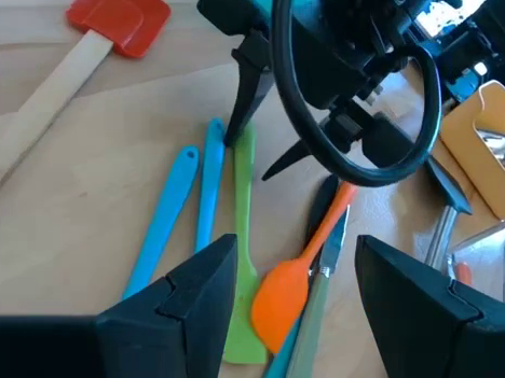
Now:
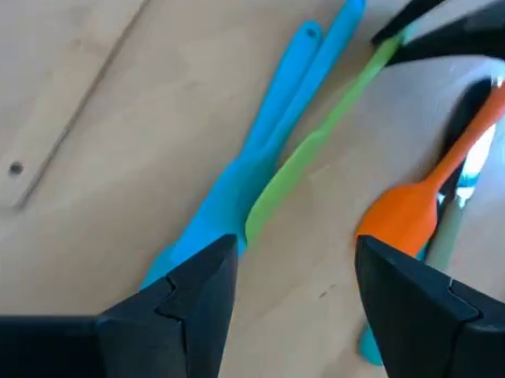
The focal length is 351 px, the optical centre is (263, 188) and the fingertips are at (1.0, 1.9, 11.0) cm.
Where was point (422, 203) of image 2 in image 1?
[298, 277]
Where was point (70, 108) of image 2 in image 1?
out of view
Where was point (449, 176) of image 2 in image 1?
[315, 253]
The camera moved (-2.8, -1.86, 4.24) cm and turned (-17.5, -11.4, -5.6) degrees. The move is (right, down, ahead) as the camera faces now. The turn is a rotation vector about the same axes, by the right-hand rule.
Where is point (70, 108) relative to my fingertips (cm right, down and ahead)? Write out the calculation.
Same point in image 1: out of view, so can't triangulate
Depth by eye ≈ 15.6 cm
Right of the camera = (x − centre x) × depth ÷ focal length = (70 − 263) × 15.6 ÷ 351 = -8.6 cm
Down from the camera = (y − centre y) × depth ÷ focal length = (108 − 188) × 15.6 ÷ 351 = -3.6 cm
Offset = (right, down, depth) − fingertips = (-8.6, -3.6, 15.6) − (1.0, 1.9, 11.0) = (-9.6, -5.5, 4.6) cm
Is that point where the fingertips would close? no
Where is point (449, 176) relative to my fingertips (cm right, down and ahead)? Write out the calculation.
Same point in image 1: (315, 253)
Lens distortion: small
Without the rotation = (315, 253) rotated by (17.5, 11.4, 5.6) degrees = (387, 154)
Shift in x = 387 − 449 = -62 px
Pixels from centre = 387 − 263 = 124 px
Depth = (focal length × move right − pixels from centre × move ahead) ÷ shift = (351 × (-2.8) − 124 × 4.24) ÷ (-62) = (-982.8 − 525.76) ÷ (-62) = -1508.56 ÷ (-62) = 24.3 cm
Right of the camera ≈ 13.0 cm
Down from the camera ≈ -0.9 cm
Offset = (right, down, depth) − fingertips = (13.0, -0.9, 24.3) − (1.0, 1.9, 11.0) = (12.0, -2.8, 13.3) cm
Is that point where the fingertips would close? no
